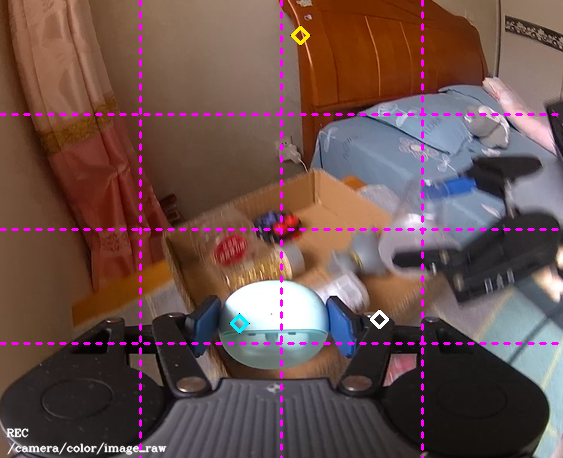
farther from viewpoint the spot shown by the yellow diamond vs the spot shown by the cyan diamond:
the spot shown by the yellow diamond
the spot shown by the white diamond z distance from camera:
9.8 centimeters
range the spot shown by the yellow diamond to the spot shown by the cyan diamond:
105.0 centimeters
